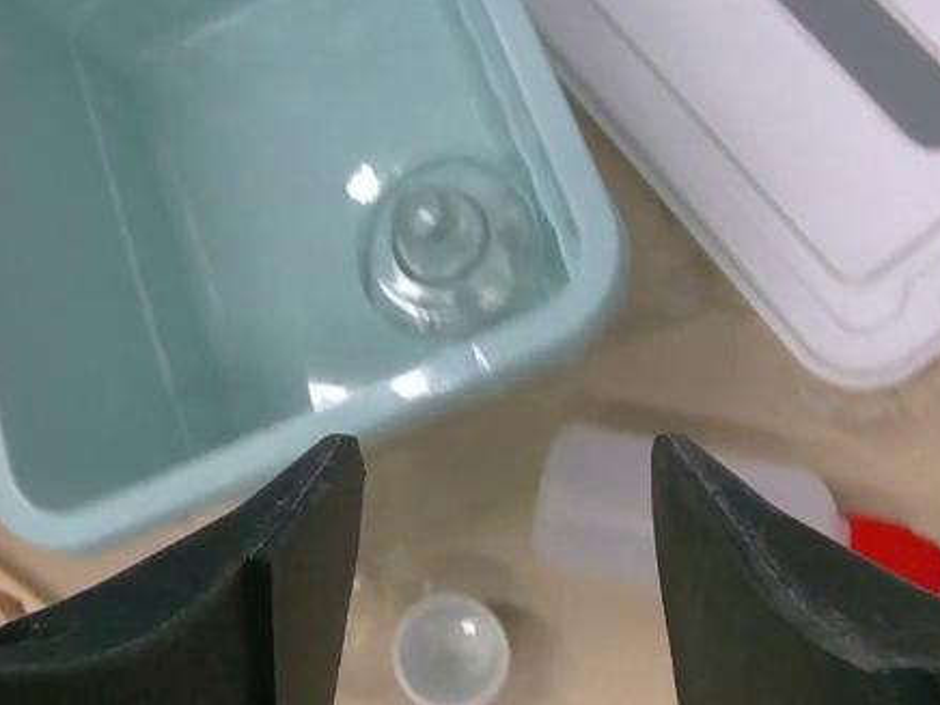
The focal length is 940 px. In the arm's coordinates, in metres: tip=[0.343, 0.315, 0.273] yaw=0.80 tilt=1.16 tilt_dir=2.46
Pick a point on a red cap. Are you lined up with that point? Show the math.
Red cap: at (906, 548)
Going straight down, the gripper lands at: (642, 544)
Offset right in the image ≈ 0.098 m
Offset up in the image ≈ -0.004 m
Image right, in the arm's axes = (cos(yaw), sin(yaw)) = (cos(0.80), sin(0.80)) = (0.697, 0.717)
Image up, in the arm's axes = (-sin(yaw), cos(yaw)) = (-0.717, 0.697)
Move = offset right × image right + offset up × image up = 0.098 × (0.697, 0.717) + (-0.004) × (-0.717, 0.697) = (0.071, 0.067) m
Target = tip + move = (0.343, 0.315) + (0.071, 0.067) = (0.414, 0.382) m
Length of the move = √(0.071² + 0.067²) = 0.098 m
Lined up (within 0.02 m)? 0.098 ≥ 0.02, so no
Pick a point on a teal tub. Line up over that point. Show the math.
Teal tub: at (272, 223)
Going straight down, the gripper lands at: (642, 544)
Offset right in the image ≈ -0.169 m
Offset up in the image ≈ 0.154 m
Image right, in the arm's axes = (cos(yaw), sin(yaw)) = (cos(0.80), sin(0.80)) = (0.697, 0.717)
Image up, in the arm's axes = (-sin(yaw), cos(yaw)) = (-0.717, 0.697)
Move = offset right × image right + offset up × image up = -0.169 × (0.697, 0.717) + 0.154 × (-0.717, 0.697) = (-0.228, -0.014) m
Target = tip + move = (0.343, 0.315) + (-0.228, -0.014) = (0.115, 0.301) m
Length of the move = √((-0.228)² + (-0.014)²) = 0.228 m
Lined up before the move (within 0.02 m)? 0.228 ≥ 0.02, so no
